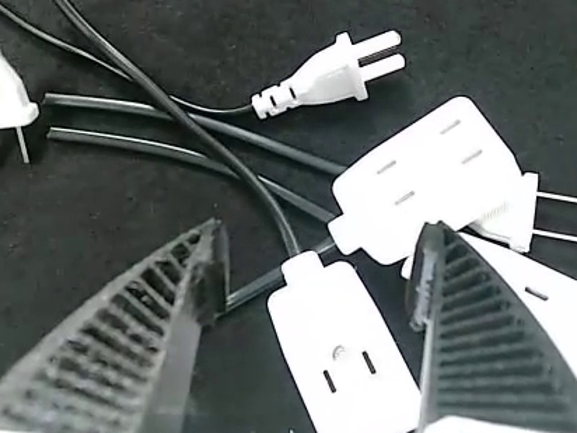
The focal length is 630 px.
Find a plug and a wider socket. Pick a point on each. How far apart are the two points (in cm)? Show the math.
Plug: pixel (527, 212), depth ≈ 19.3 cm
Wider socket: pixel (426, 175), depth ≈ 18.1 cm
Offset in the image plane ≈ 3.5 cm
Depth offset = 19.3 − 18.1 = 1.2 cm
Straight-line distance = √(offset in the image plane² + depth offset²) = √(3.5² + 1.2²) = 3.7 cm
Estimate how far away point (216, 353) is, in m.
0.194
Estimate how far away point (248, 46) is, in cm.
23.1
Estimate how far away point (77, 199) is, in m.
0.213
